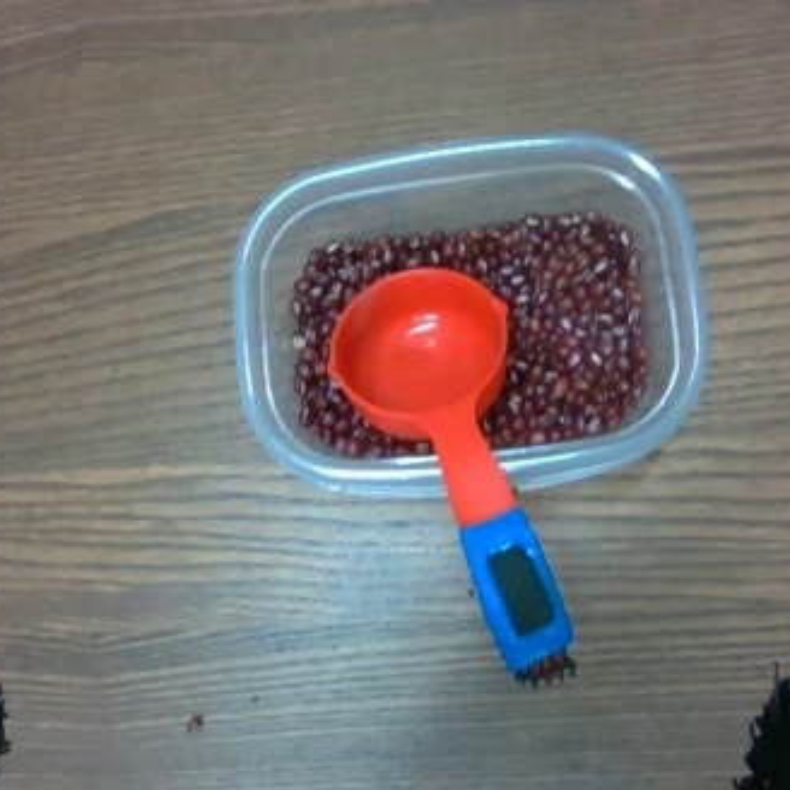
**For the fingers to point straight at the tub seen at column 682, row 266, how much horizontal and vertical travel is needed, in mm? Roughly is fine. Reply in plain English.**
Move 98mm right and 13mm up to align with the tub seen at column 682, row 266.

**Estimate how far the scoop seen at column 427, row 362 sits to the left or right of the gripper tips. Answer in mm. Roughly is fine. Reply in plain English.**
My estimate is 15mm right.

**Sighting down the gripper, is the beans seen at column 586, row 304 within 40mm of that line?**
No

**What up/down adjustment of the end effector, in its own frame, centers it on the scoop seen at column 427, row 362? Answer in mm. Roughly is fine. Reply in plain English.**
The gripper's vertical error to the scoop seen at column 427, row 362, expressed in its own frame, is 30mm down.

